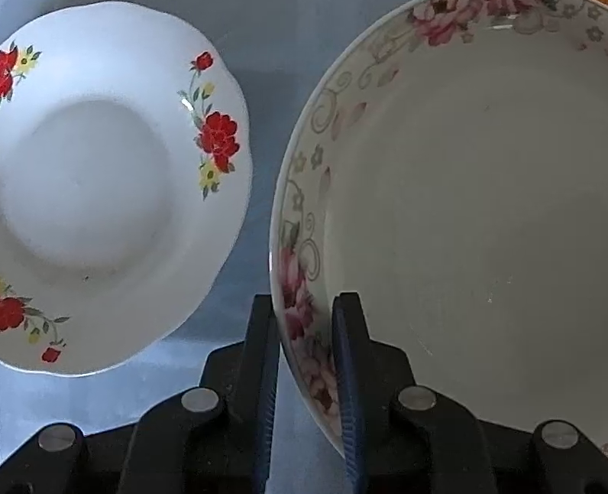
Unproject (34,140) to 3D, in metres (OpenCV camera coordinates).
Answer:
(-0.142, -0.052, 0.213)

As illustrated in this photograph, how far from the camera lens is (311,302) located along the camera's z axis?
0.126 meters

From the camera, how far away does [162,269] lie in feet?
0.642

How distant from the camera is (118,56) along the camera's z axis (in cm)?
20.5

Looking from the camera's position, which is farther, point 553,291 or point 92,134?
point 92,134

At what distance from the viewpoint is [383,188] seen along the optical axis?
14.1 centimetres

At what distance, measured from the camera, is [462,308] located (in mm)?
144

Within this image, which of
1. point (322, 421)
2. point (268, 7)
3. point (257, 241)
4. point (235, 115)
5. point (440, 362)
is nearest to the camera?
point (322, 421)

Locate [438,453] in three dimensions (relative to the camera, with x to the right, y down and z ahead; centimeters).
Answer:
(2.1, 3.3, 6.7)

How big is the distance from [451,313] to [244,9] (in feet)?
0.620

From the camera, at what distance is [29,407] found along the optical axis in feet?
0.633

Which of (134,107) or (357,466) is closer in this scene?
(357,466)

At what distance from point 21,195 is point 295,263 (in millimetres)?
168

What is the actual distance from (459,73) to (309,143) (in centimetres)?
6.0

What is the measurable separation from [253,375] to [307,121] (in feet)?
0.218

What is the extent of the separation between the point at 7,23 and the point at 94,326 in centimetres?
20.6

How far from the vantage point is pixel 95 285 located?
0.198 m

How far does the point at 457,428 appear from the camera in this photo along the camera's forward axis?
0.237 ft

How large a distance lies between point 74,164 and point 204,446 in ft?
0.602

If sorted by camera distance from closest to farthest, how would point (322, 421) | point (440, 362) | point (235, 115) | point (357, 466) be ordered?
point (357, 466) → point (322, 421) → point (440, 362) → point (235, 115)

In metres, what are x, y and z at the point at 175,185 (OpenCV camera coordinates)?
(-0.059, -0.027, 0.207)

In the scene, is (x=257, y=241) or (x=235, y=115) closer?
(x=235, y=115)

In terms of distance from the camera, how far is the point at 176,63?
198 mm
